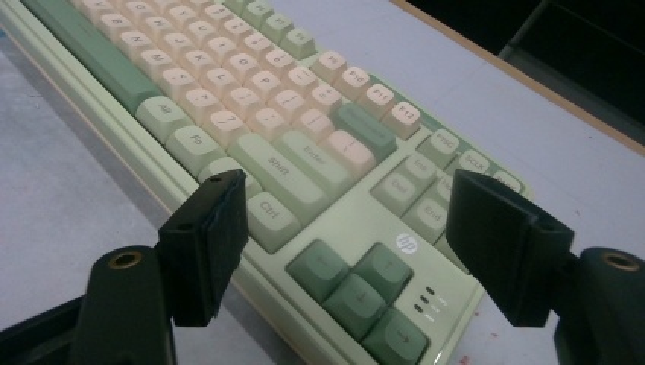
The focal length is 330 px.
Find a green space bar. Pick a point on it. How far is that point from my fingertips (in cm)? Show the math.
Where the fingertips would meet: at (348, 201), depth ≈ 11.2 cm
Green space bar: at (123, 79), depth ≈ 15.6 cm
Forward = object depth − fingertip depth = 15.6 − 11.2 = 4.4 cm
Right of the fingertips ≈ -10.3 cm
Down from the fingertips ≈ -5.5 cm
Straight-line distance = √(forward² + right² + down²) = √(4.4² + (-10.3)² + (-5.5)²) = 12.5 cm
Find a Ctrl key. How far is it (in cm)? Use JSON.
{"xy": [274, 224], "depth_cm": 12.9}
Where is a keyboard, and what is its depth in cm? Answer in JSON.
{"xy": [209, 88], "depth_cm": 17.2}
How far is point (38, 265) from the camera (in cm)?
12.2
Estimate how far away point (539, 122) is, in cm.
31.8
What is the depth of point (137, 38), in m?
0.177
